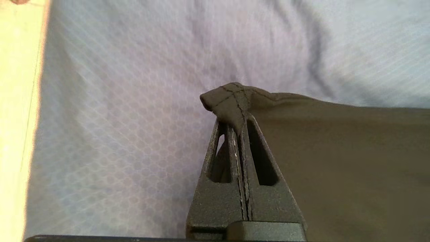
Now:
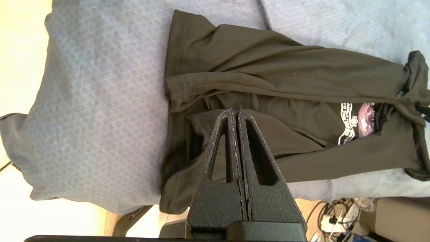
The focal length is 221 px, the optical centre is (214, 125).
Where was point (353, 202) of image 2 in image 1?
out of view
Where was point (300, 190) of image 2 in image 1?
out of view
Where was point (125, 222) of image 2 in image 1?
out of view
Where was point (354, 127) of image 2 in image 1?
out of view
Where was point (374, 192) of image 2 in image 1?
out of view
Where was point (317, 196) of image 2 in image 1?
out of view
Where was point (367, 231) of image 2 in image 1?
out of view
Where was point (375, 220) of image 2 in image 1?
out of view
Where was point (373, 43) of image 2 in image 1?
out of view
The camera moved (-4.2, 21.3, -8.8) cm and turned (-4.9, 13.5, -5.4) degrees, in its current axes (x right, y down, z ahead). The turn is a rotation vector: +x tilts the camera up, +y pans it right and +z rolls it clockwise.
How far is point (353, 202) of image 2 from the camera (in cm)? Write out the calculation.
Match in image 1: out of view, so can't triangulate
Depth by eye ≈ 111.8 cm
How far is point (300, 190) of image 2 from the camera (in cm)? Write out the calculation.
Match in image 1: out of view, so can't triangulate
Depth by eye ≈ 39.8 cm
